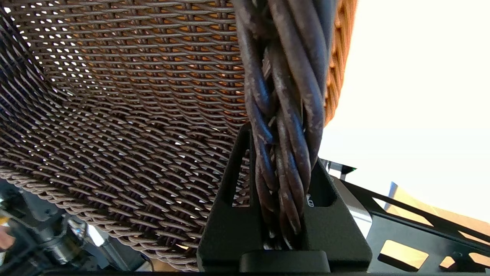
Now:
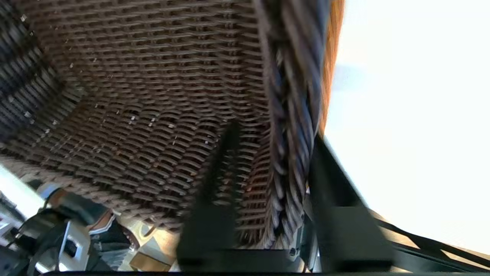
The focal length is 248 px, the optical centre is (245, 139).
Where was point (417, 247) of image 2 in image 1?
[430, 224]
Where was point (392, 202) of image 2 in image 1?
[410, 178]
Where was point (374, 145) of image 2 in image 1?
[394, 118]
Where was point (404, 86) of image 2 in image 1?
[427, 55]
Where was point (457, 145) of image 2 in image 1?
[478, 118]
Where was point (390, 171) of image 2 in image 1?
[409, 146]
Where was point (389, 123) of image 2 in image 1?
[410, 94]
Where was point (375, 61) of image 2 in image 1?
[400, 31]
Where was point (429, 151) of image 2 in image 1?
[449, 124]
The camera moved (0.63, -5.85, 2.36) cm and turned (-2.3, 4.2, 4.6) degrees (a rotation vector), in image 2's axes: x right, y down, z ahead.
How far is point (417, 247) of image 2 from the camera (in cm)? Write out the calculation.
In image 1: (430, 224)
Lens distortion: small
With the camera's turn undone = (430, 224) rotated by (2.3, -4.2, -4.6) degrees = (407, 196)
Parallax in y = 196 - 247 = -51 px
Pixels from centre = 196 - 139 = 57 px
Depth = (focal length * move down - pixels from centre * move ahead) / parallax = (248 * (-5.85) - 57 * 2.36) / (-51) = (-1450.8 - 134.52) / (-51) = -1585.32 / (-51) = 31.1 cm
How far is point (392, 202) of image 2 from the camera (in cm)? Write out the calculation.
In image 1: (410, 178)
Lens distortion: small
With the camera's turn undone = (410, 178) rotated by (2.3, -4.2, -4.6) degrees = (386, 154)
Parallax in y = 154 - 202 = -48 px
Pixels from centre = 154 - 139 = 15 px
Depth = (focal length * move down - pixels from centre * move ahead) / parallax = (248 * (-5.85) - 15 * 2.36) / (-48) = (-1450.8 - 35.4) / (-48) = -1486.2 / (-48) = 31.0 cm
